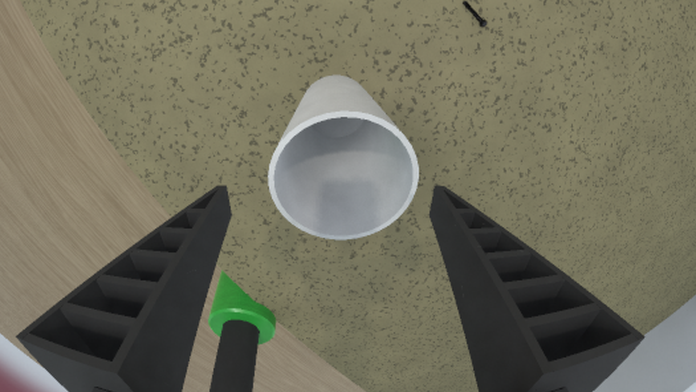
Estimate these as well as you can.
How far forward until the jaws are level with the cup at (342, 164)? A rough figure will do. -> 12 centimeters ahead.
